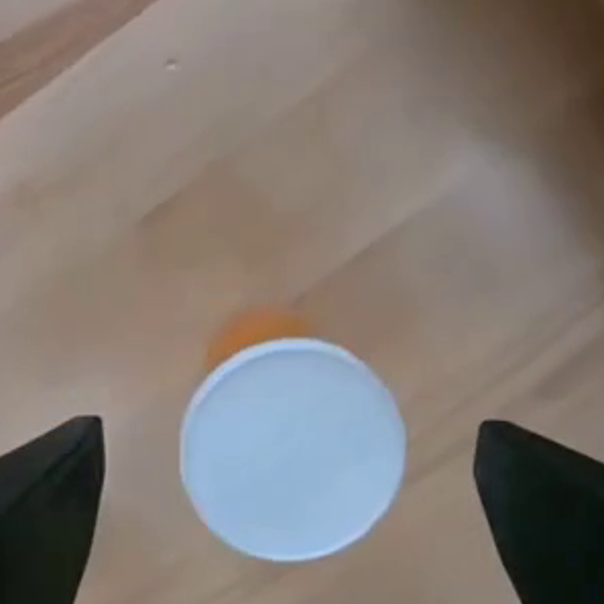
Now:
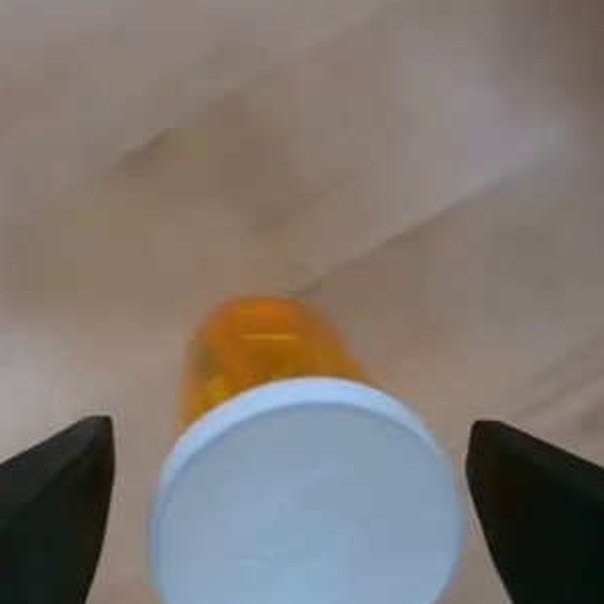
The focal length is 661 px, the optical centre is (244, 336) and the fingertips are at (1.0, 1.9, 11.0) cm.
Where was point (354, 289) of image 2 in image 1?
[330, 300]
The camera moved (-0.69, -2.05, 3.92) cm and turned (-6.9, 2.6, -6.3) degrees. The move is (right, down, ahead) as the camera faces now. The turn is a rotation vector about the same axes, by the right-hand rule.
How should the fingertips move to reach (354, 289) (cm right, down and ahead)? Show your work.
In image 1: (330, 300)
Lens distortion: small
With the camera's turn undone = (330, 300) rotated by (6.9, -2.6, 6.3) degrees = (308, 228)
Parallax in y = 228 − 289 = -61 px
Pixels from centre = 228 − 336 = -108 px
Depth = (focal length × move down − pixels from centre × move ahead) / parallax = (661 × (-2.05) − (-108) × 3.92) / (-61) = (-1355.05 − (-423.36)) / (-61) = -931.69 / (-61) = 15.3 cm
Right of the camera = (x − centre x) × depth / focal length = (354 − 244) × 15.3 / 661 = 2.5 cm
Down from the camera = (y − centre y) × depth / focal length = (289 − 336) × 15.3 / 661 = -1.1 cm
From the fingertips = (right, down, depth) − fingertips = (2.5, -1.1, 15.3) − (1.0, 1.9, 11.0) = (1.5, -3.0, 4.3) cm
Would the fingertips close on that exact spot? no
